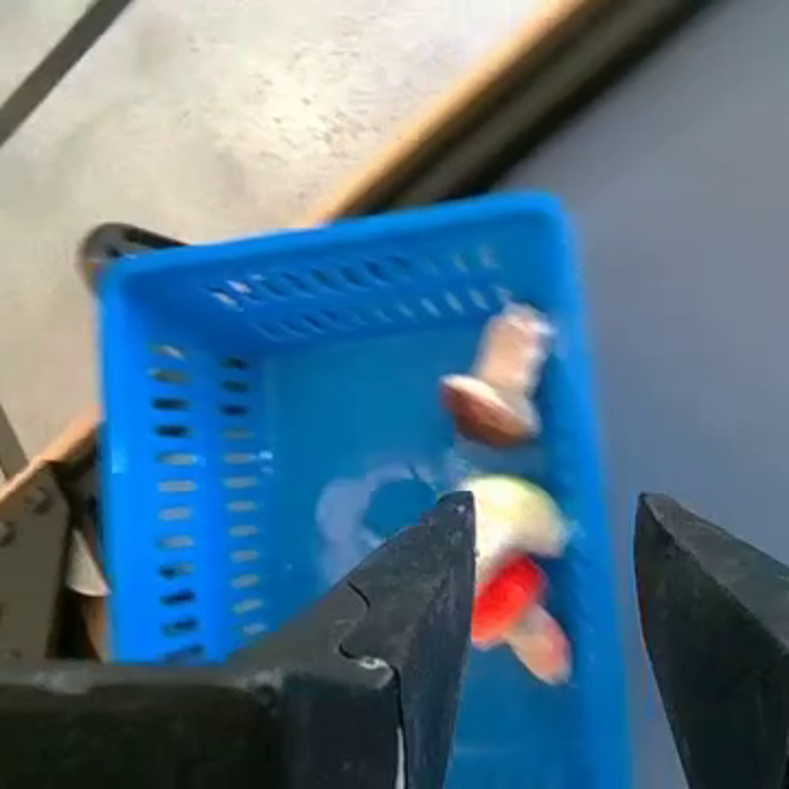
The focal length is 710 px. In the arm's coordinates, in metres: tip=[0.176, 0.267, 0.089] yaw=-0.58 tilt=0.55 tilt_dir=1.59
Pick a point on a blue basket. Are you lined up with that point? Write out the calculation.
Blue basket: at (286, 338)
Spot straight below the gripper: (613, 510)
Offset right in the picture ≈ -0.103 m
Offset up in the picture ≈ 0.049 m
Picture right, in the arm's axes = (cos(yaw), sin(yaw)) = (cos(-0.58), sin(-0.58)) = (0.836, -0.548)
Picture up, in the arm's axes = (-sin(yaw), cos(yaw)) = (0.548, 0.836)
Move = offset right * picture right + offset up * picture up = -0.103 * (0.836, -0.548) + 0.049 * (0.548, 0.836) = (-0.059, 0.097) m
New position = tip + move = (0.176, 0.267) + (-0.059, 0.097) = (0.117, 0.364) m
Length of the move = sqrt((-0.059)^2 + 0.097^2) = 0.114 m
Lined up (within 0.02 m)? 0.114 >= 0.02, so no
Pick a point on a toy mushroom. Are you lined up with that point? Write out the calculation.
Toy mushroom: at (485, 397)
Spot straight below the gripper: (613, 510)
Offset right in the picture ≈ -0.038 m
Offset up in the picture ≈ 0.027 m
Picture right, in the arm's axes = (cos(yaw), sin(yaw)) = (cos(-0.58), sin(-0.58)) = (0.836, -0.548)
Picture up, in the arm's axes = (-sin(yaw), cos(yaw)) = (0.548, 0.836)
Move = offset right * picture right + offset up * picture up = -0.038 * (0.836, -0.548) + 0.027 * (0.548, 0.836) = (-0.017, 0.043) m
New position = tip + move = (0.176, 0.267) + (-0.017, 0.043) = (0.159, 0.310) m
Length of the move = sqrt((-0.017)^2 + 0.043^2) = 0.046 m
Lined up (within 0.02 m)? 0.046 >= 0.02, so no
